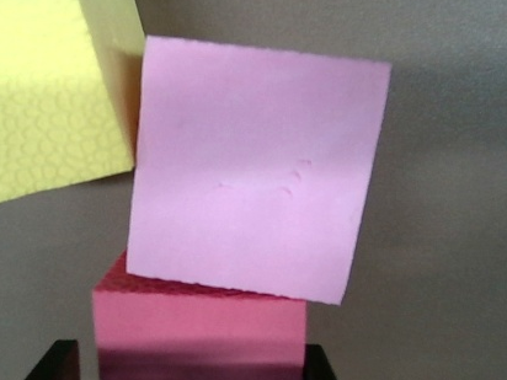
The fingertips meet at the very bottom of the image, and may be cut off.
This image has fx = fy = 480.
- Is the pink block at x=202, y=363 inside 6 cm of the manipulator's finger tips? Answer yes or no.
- yes
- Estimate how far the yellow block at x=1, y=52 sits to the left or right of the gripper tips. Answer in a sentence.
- Seen from the wrist camera, the yellow block at x=1, y=52 is offset from the fingertips by 4.2 cm to the left.
